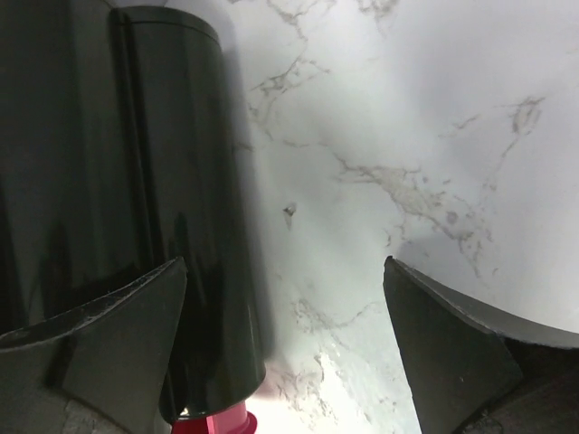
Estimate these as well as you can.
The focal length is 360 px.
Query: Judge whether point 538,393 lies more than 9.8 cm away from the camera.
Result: No.
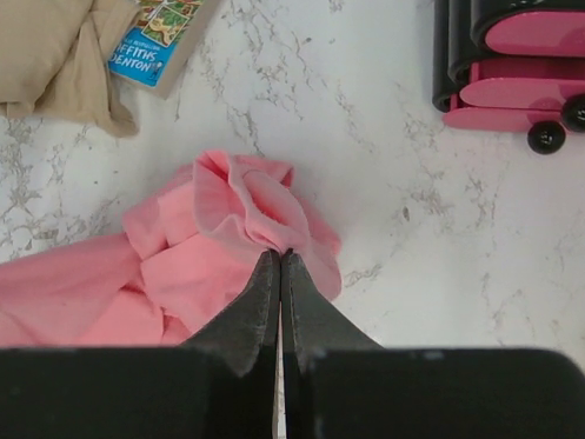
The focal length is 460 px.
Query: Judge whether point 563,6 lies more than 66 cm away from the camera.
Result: No.
